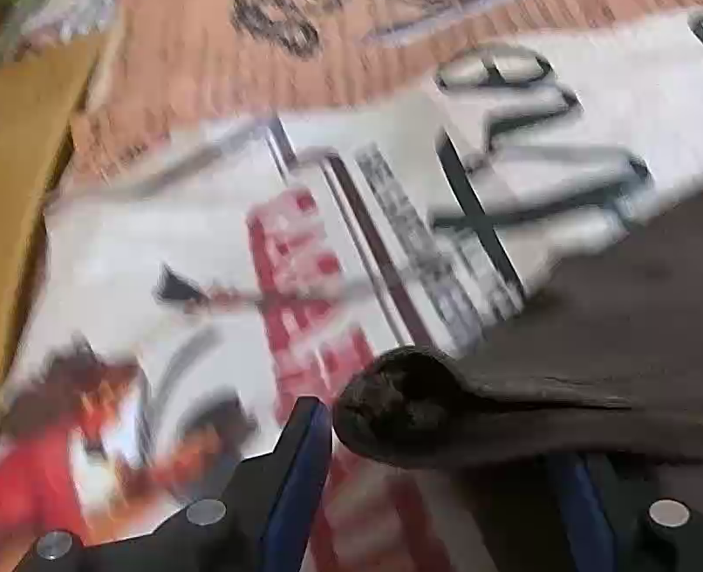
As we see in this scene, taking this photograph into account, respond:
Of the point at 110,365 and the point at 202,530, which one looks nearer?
the point at 202,530

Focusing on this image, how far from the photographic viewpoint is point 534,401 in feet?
0.33

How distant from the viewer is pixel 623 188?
167mm

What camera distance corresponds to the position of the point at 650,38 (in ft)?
0.69

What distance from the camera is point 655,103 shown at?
179 mm

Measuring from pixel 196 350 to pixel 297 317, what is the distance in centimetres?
4.4

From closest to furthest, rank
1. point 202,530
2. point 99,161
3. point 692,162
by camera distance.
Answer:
point 202,530 < point 692,162 < point 99,161

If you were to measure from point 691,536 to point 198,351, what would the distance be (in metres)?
0.19

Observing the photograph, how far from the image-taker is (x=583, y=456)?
8.9 cm

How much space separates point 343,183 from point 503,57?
10.1 centimetres

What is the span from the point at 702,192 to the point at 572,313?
6.9 cm

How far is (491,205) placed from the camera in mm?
200

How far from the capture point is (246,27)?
0.31m

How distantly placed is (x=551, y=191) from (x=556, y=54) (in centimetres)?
8.8

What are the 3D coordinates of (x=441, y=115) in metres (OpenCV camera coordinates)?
(0.041, -0.081, 0.242)

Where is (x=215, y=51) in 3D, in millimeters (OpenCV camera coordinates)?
(-89, -143, 304)

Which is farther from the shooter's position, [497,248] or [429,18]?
[429,18]

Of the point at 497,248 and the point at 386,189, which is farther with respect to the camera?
the point at 386,189

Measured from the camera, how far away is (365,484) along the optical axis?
142mm

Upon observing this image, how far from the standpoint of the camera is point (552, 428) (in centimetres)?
9.6

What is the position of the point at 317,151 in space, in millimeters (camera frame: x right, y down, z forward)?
(-19, -71, 277)

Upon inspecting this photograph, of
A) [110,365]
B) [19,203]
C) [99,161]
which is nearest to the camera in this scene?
[110,365]

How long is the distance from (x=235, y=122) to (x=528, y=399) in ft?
0.79
